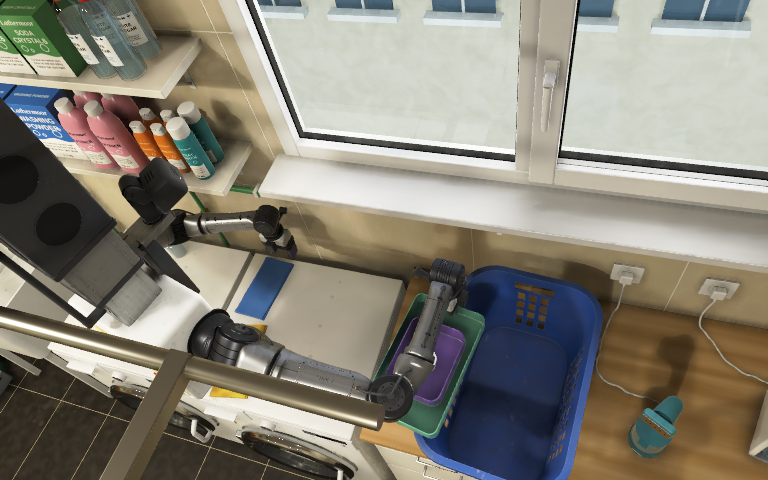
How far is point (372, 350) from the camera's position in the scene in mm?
1850

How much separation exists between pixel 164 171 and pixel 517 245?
1.03 meters

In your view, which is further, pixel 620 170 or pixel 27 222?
pixel 620 170

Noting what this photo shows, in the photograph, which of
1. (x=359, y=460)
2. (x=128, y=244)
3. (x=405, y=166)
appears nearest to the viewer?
(x=128, y=244)

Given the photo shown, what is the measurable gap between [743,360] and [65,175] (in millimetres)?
1782

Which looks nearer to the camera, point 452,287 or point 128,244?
point 128,244

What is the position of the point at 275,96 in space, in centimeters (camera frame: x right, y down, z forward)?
(-28.5, -37.7, 147.9)

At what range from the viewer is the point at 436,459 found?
135.3 centimetres

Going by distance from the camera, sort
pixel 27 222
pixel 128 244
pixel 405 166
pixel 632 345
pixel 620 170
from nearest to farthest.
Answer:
pixel 27 222 → pixel 128 244 → pixel 620 170 → pixel 405 166 → pixel 632 345

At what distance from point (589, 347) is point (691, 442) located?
415 millimetres

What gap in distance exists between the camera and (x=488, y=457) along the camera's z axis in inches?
62.54

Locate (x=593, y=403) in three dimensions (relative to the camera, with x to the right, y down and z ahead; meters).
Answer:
(0.607, 0.473, 1.630)

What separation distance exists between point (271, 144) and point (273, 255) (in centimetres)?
71.4

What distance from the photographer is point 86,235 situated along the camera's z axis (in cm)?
104.8

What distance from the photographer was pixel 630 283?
1.64 metres

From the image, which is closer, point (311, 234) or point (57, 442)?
point (311, 234)

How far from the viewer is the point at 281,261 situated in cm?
210.4

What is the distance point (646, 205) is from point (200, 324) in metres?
1.10

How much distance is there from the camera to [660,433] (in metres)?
1.34

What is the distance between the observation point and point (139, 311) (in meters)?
1.26

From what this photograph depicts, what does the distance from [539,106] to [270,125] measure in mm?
759

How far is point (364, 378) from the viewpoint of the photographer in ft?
4.14

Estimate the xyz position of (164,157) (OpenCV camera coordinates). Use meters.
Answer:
(-0.635, -0.239, 1.627)
